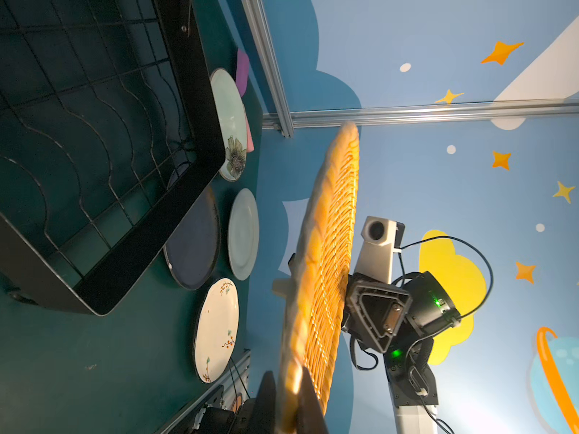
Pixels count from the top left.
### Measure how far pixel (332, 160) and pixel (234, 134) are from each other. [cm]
about 49 cm

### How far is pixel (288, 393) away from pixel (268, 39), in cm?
about 60 cm

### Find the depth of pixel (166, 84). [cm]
about 34 cm

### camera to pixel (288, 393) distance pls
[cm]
about 7 cm

